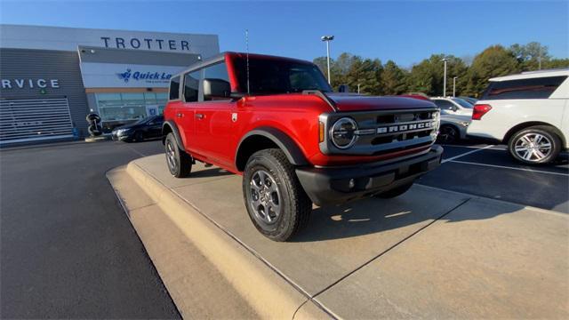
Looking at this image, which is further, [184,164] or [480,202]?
[184,164]

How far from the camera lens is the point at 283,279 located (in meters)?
2.01

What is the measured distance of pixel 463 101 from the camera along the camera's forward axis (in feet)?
32.7

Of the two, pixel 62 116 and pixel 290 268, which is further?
pixel 62 116

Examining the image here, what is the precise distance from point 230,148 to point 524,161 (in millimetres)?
5807

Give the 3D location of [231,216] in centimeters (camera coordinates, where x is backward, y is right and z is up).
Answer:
(-319, -64, -68)

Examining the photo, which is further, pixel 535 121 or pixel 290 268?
pixel 535 121

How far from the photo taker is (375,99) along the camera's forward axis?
246 centimetres

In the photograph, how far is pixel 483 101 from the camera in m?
5.79

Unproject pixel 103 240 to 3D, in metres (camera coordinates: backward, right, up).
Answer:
(-3.08, -2.10, -0.94)

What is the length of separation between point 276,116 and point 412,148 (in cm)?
140

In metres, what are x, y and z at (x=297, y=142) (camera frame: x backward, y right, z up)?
(-2.26, 0.11, 0.15)

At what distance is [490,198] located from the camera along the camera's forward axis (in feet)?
11.2

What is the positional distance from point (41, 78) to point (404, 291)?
1100 inches

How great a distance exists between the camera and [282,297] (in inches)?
72.9

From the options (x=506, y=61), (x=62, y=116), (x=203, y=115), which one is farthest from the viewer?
(x=506, y=61)

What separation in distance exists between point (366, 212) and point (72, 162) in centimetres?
1000

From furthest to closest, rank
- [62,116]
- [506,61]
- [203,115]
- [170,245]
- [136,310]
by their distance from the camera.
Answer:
[506,61]
[62,116]
[203,115]
[170,245]
[136,310]

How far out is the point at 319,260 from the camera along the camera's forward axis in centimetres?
226

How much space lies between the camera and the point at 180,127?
4.59m

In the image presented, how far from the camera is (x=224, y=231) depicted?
2812 millimetres

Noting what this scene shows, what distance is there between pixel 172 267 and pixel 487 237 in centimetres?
299

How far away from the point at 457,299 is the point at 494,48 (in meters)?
89.4
